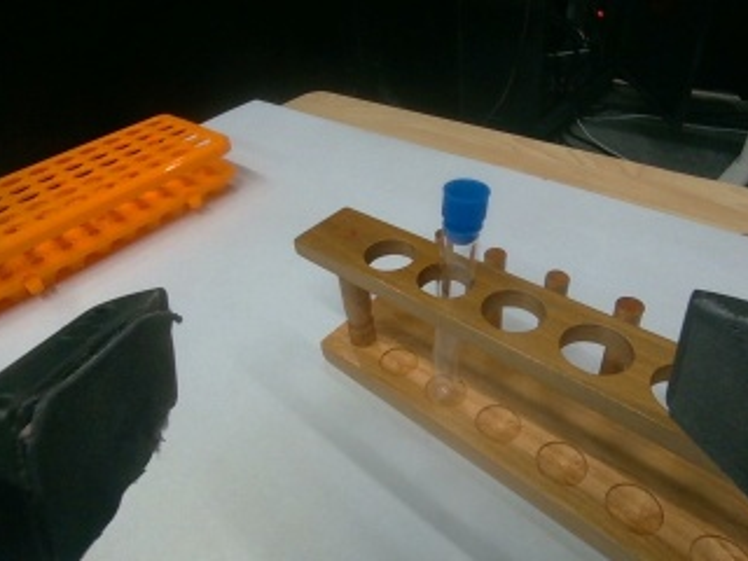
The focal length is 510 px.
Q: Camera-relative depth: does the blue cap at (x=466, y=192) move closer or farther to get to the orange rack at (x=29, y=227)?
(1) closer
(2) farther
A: 2
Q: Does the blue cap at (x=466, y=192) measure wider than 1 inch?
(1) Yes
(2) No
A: 2
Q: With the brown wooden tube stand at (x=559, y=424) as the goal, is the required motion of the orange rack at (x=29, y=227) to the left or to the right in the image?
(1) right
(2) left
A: 1
